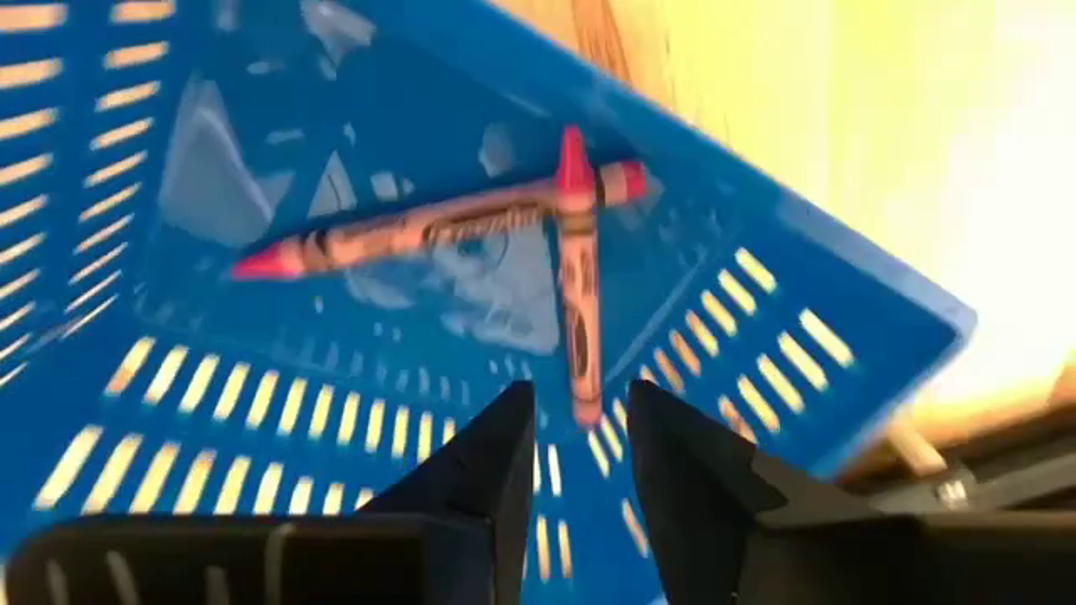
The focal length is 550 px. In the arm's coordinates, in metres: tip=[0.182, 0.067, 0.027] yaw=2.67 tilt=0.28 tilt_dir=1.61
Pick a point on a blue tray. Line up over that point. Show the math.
Blue tray: pixel (200, 200)
Where the gripper would land: (566, 320)
Gap right in the image ≈ -0.075 m
Gap up in the image ≈ 0.031 m
Image right, in the arm's axes = (cos(yaw), sin(yaw)) = (cos(2.67), sin(2.67)) = (-0.891, 0.454)
Image up, in the arm's axes = (-sin(yaw), cos(yaw)) = (-0.454, -0.891)
Move = gap right · image right + gap up · image up = -0.075 · (-0.891, 0.454) + 0.031 · (-0.454, -0.891) = (0.053, -0.062) m
Goal = tip + move = (0.182, 0.067) + (0.053, -0.062) = (0.235, 0.005) m
Length of the move = √(0.053² + (-0.062)²) = 0.082 m
Already lined up (within 0.02 m)? 0.082 ≥ 0.02, so no
